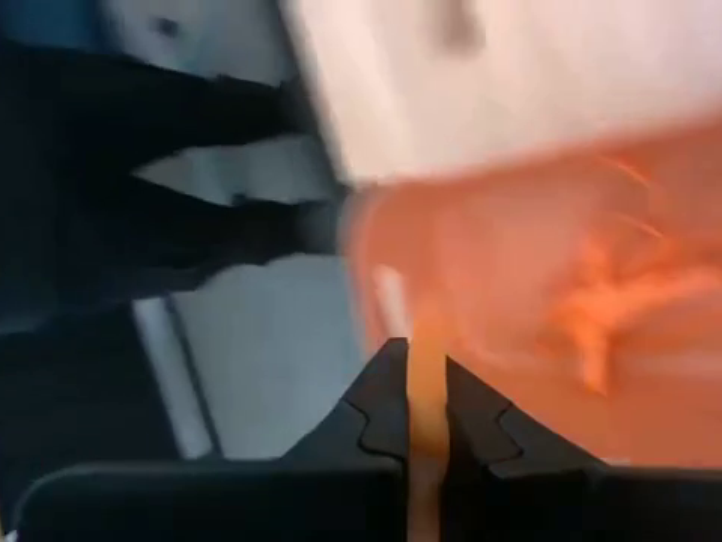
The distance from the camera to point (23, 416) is 1.631 m.
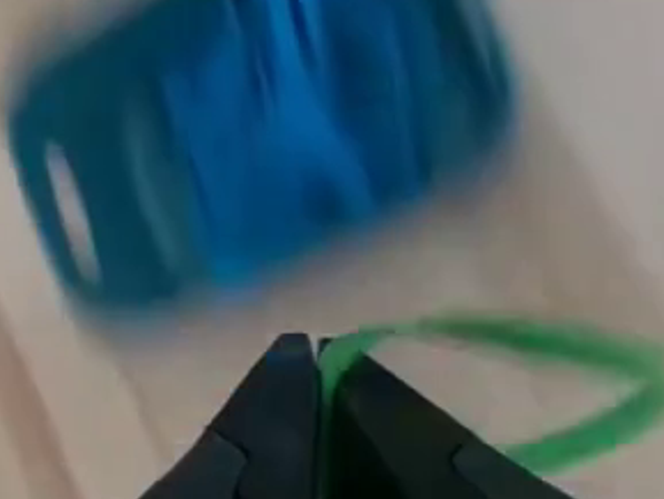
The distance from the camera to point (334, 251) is 0.274 m.
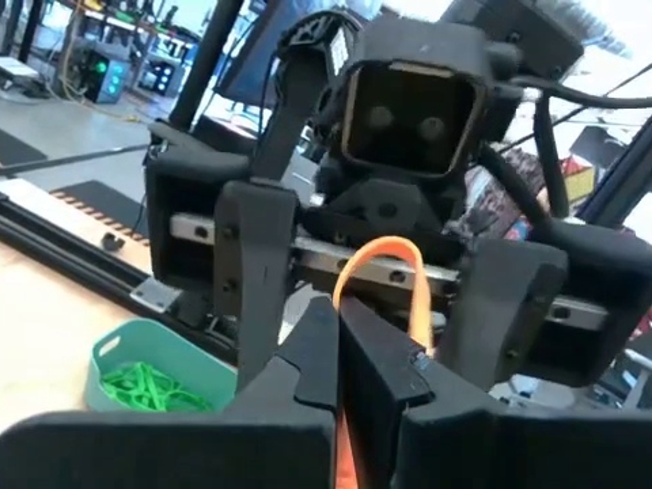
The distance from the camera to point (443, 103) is 0.158 m.
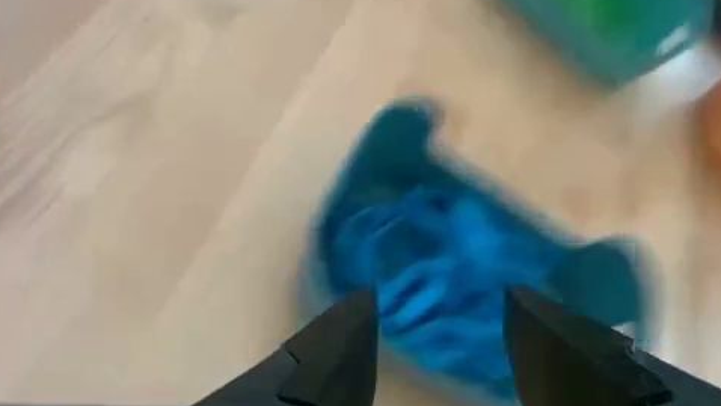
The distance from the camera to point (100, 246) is 0.199 m.
